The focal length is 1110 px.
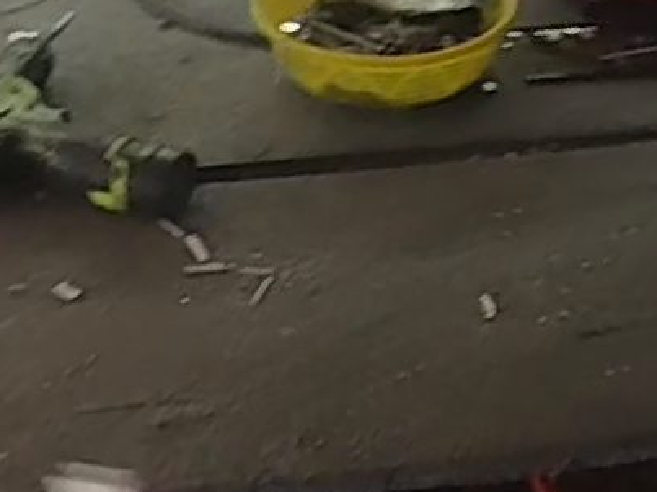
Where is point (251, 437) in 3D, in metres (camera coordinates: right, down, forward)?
(-0.041, 0.102, 0.595)

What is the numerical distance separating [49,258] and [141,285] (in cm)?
6.3

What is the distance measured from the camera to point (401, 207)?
2.424 ft

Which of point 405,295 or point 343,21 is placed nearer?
point 405,295

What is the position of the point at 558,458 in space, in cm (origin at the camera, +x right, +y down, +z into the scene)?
(12.2, 11.3, 59.3)

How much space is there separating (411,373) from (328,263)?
4.07 inches

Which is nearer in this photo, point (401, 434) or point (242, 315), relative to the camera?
point (401, 434)

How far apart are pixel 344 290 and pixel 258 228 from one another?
80 mm

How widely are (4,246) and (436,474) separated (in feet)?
1.02

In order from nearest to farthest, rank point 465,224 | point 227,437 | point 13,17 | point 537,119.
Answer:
point 227,437 < point 465,224 < point 537,119 < point 13,17

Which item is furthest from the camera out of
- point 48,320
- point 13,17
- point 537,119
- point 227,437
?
point 13,17

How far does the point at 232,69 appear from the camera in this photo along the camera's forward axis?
2.846 feet

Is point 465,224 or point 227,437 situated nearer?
point 227,437

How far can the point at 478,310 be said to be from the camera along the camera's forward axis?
26.36 inches

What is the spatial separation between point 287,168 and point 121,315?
0.17m

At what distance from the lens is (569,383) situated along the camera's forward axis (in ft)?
2.05

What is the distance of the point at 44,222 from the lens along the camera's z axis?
715mm

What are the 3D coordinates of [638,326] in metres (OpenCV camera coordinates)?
(0.181, 0.047, 0.649)

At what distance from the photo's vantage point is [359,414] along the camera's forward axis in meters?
0.61

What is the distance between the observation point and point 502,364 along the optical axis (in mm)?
635

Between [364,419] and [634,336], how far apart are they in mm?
168

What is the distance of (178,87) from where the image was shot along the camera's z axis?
0.86 metres

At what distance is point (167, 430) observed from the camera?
1.957 feet
